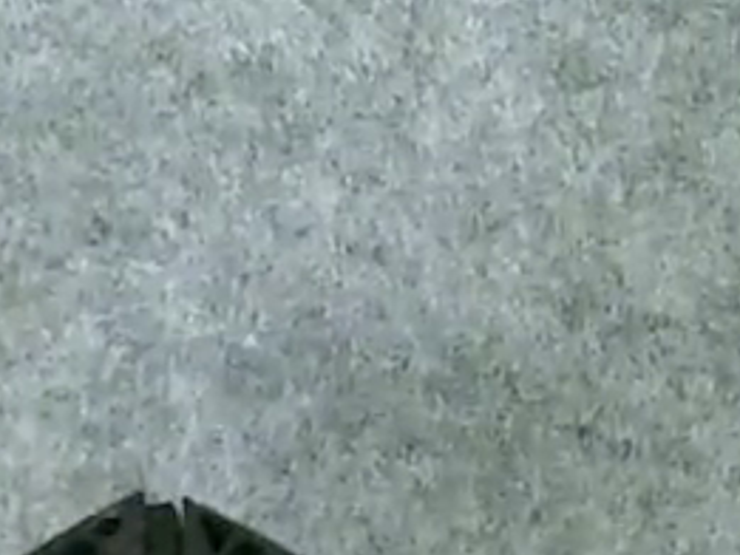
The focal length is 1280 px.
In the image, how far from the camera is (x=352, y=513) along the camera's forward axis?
0.17m

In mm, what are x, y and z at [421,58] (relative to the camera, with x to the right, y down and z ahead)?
(7, -31, 185)

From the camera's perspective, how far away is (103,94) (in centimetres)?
17.3

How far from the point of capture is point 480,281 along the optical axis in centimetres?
17.9

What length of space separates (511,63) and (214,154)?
0.04 metres

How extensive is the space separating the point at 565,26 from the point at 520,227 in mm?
31

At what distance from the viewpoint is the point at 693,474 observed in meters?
0.18

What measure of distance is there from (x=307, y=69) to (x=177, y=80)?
18mm

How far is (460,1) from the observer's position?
0.19m

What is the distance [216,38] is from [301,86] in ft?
0.04

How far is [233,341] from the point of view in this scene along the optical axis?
0.17 meters

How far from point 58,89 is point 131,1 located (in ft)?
0.05

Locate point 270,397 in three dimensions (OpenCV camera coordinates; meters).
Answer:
(-0.013, 0.016, 0.169)

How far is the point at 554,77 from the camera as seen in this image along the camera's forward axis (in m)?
0.19

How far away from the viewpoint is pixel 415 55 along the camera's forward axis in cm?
18.5

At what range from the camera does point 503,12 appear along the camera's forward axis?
189 mm

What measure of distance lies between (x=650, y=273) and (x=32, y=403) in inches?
3.43

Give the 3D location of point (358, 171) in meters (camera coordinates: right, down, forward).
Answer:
(-0.002, -0.015, 0.179)
